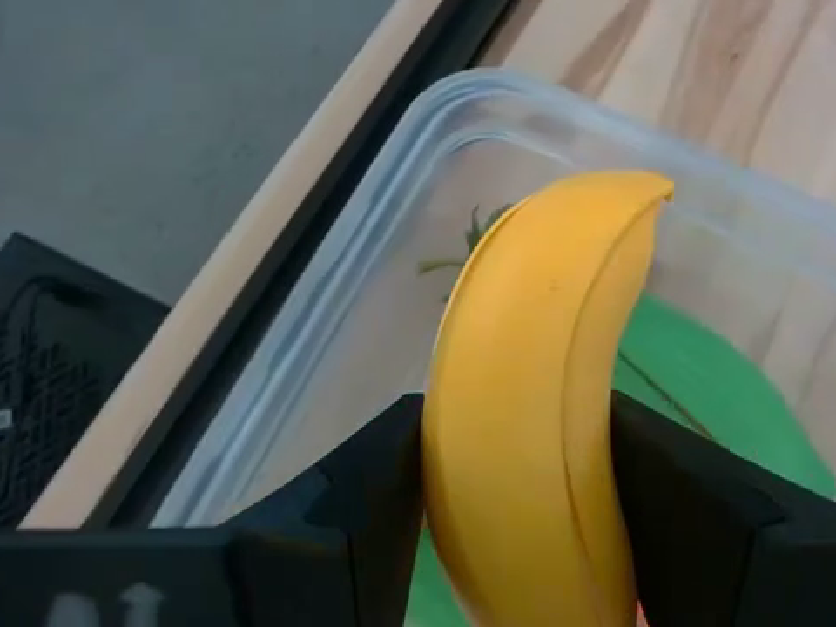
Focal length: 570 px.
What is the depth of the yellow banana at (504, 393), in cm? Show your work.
Physical size ≈ 2.9 cm
Edges: (428, 387), (611, 403)
Apparent size = √((611 - 428)² + (403 - 387)²) = 184 px
Depth = focal length × physical size / apparent size = 570 × 2.9 / 184 = 9.0 cm
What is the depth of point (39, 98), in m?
1.173
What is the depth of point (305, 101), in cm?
117.2
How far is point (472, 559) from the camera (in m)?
0.080
